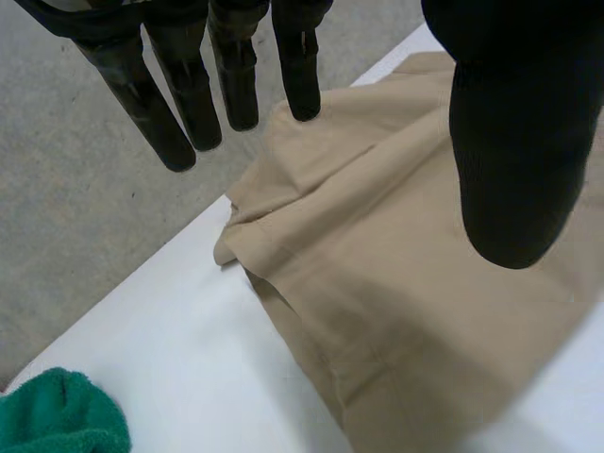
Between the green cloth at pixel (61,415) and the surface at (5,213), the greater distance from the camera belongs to the surface at (5,213).
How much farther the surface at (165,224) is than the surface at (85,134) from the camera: 0.089 meters.
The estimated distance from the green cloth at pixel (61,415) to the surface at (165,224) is 0.378 meters.
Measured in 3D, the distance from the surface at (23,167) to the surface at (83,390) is 0.372 meters.
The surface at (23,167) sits 0.540 meters from the camera.
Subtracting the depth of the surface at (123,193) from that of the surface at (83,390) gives -0.266 meters.
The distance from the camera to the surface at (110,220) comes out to 0.612 meters.
